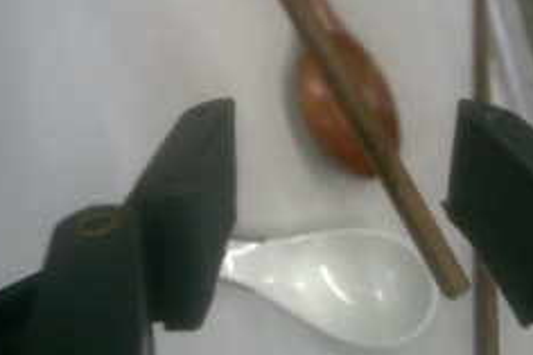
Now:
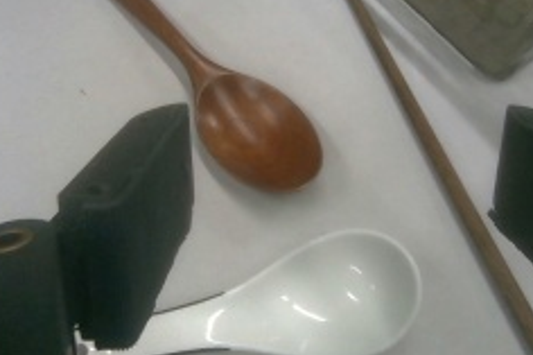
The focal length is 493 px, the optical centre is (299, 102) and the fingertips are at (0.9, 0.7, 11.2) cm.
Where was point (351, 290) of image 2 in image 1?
[380, 289]
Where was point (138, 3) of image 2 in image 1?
out of view
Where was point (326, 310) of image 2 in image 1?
[353, 295]
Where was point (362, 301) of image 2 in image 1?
[385, 302]
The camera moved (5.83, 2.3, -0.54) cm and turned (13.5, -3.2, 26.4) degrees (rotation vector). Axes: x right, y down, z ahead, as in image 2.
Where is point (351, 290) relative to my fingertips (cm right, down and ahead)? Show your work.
Same point in image 1: (380, 289)
Lens distortion: small
Without the rotation = (380, 289) rotated by (-13.5, 3.2, -26.4) degrees = (533, 364)
Disparity in x = 533 - 351 = 182 px
Pixels from centre = 533 - 299 = 234 px
Depth = (focal length * move right - pixels from centre * move ahead) / disparity = (493 * 5.83 - 234 * (-0.54)) / 182 = (2874.19 - (-126.36)) / 182 = 3000.55 / 182 = 16.5 cm
Right of the camera = (x - centre x) * depth / focal length = (351 - 299) * 16.5 / 493 = 1.7 cm
Down from the camera = (y - centre y) * depth / focal length = (290 - 102) * 16.5 / 493 = 6.3 cm
From the fingertips = (right, down, depth) - fingertips = (1.7, 6.3, 16.5) - (0.9, 0.7, 11.2) = (0.8, 5.6, 5.3) cm
Would the fingertips close on that exact spot? no
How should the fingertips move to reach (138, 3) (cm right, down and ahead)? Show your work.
Same point in image 1: out of view, so can't triangulate
Depth: about 24.2 cm
Right of the camera = (x - centre x) * depth / focal length = (138 - 299) * 24.2 / 493 = -7.9 cm
Down from the camera = (y - centre y) * depth / focal length = (3 - 102) * 24.2 / 493 = -4.9 cm
From the fingertips = (right, down, depth) - fingertips = (-7.9, -4.9, 24.2) - (0.9, 0.7, 11.2) = (-8.8, -5.6, 13.0) cm
Would the fingertips close on that exact spot? no
